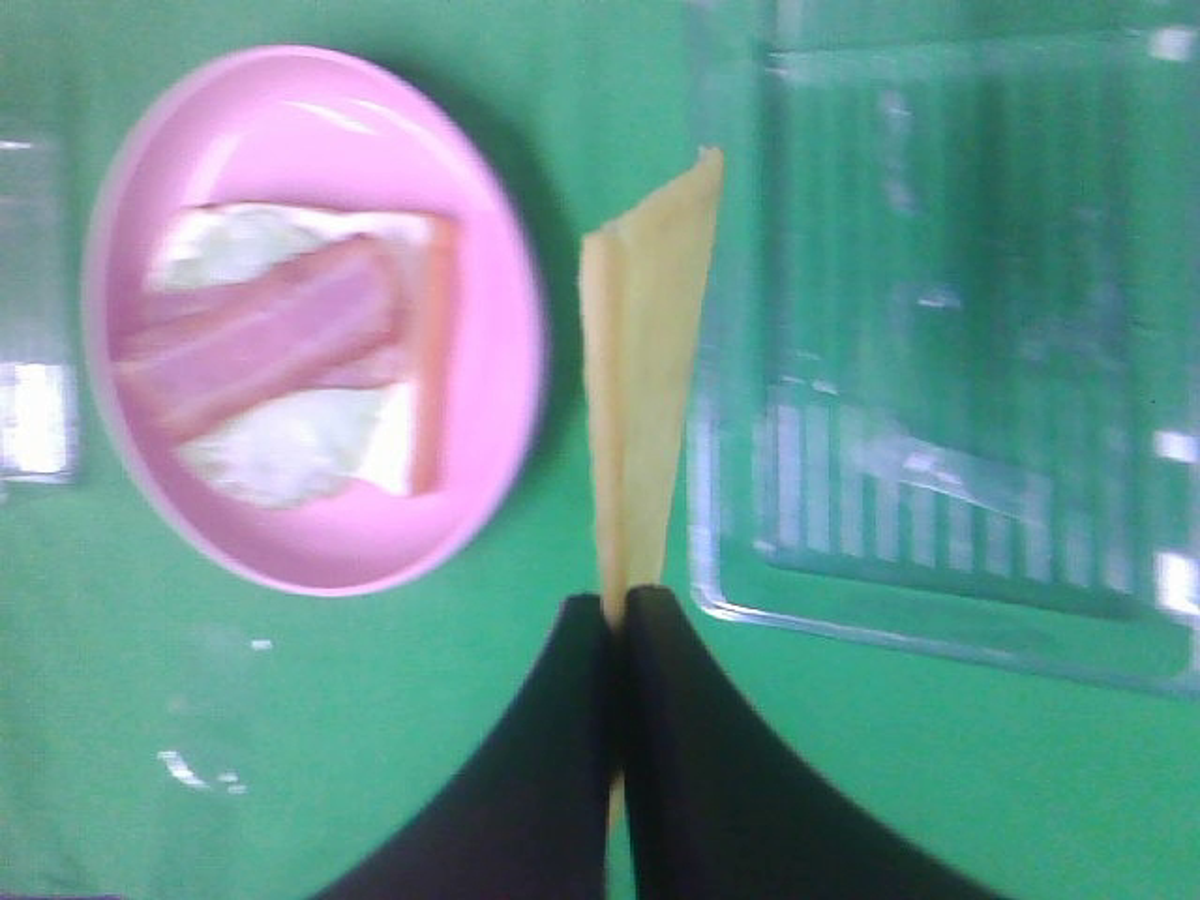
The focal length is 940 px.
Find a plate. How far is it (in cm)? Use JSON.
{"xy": [310, 126], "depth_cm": 37.5}
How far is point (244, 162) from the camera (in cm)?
38.8
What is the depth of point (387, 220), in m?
0.347
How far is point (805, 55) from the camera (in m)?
0.308
